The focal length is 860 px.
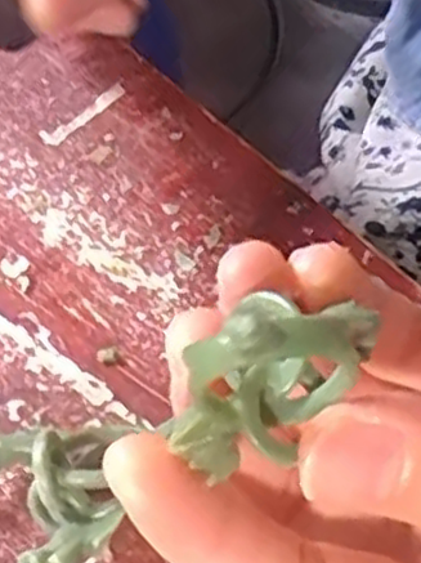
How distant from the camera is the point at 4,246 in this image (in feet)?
0.71

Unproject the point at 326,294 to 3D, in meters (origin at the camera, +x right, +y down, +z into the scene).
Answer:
(0.018, 0.002, 0.134)

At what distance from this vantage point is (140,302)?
0.21m

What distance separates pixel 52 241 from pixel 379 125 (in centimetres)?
26.0

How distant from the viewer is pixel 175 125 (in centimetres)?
23.9

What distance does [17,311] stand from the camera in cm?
20.7

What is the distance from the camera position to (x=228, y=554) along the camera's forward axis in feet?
0.45

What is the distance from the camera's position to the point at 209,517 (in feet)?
0.44

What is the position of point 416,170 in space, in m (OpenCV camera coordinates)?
(0.095, -0.051, 0.405)

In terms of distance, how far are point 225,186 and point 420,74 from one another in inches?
8.08

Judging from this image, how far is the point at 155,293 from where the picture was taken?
210mm

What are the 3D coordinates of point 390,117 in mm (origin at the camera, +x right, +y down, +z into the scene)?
(90, -82, 438)

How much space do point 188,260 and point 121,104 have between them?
0.186ft

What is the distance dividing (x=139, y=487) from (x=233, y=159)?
0.403 ft

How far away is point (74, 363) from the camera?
19.9cm

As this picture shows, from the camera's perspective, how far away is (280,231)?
0.22 metres
